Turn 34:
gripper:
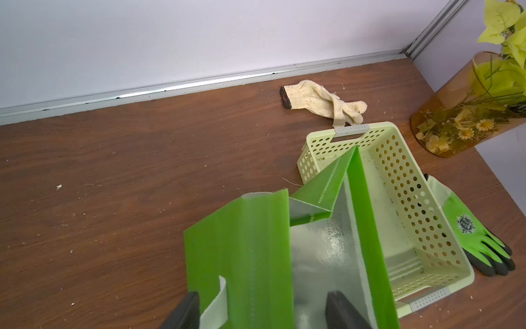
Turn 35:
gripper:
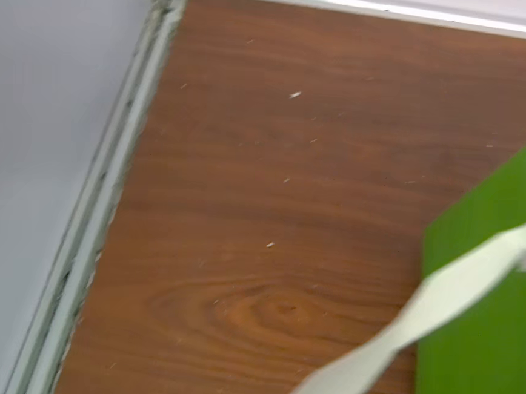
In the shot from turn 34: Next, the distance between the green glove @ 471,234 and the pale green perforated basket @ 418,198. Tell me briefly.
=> About 16.6 cm.
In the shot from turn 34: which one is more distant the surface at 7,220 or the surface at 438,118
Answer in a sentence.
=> The surface at 438,118 is deeper.
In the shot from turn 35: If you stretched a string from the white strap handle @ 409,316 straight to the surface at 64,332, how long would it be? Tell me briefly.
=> Estimated: 37.0 cm.
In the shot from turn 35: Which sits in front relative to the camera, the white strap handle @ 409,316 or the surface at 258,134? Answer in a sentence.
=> The nearer one is the white strap handle @ 409,316.
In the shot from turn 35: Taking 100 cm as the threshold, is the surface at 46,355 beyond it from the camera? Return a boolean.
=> false
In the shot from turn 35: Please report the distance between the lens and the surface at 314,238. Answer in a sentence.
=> The depth is 42.7 cm.
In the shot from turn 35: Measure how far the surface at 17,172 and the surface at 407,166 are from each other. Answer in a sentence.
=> It comes to 38.0 cm.
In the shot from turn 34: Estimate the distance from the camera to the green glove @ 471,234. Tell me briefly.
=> Looks like 45.6 cm.
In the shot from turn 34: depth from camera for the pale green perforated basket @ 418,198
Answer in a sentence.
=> The depth is 42.0 cm.
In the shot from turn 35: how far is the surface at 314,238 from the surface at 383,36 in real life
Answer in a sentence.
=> It comes to 28.2 cm.
